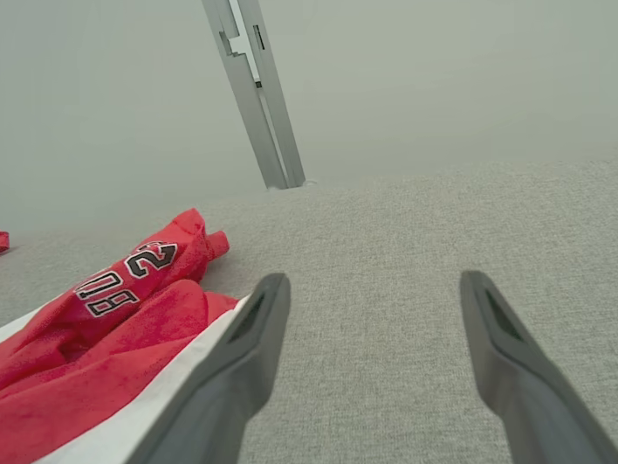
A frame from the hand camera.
[INFO] depth to the garment near <18, 391> (millimeters): 216
[INFO] estimated 3D distance, the point at <72, 436> to the point at <217, 377> (millimeters): 175
[INFO] camera-nearest of the point at <483, 154> and the point at <49, 280>: point at <49, 280>
[INFO] the point at <217, 377> distance from lens (millimeters): 77
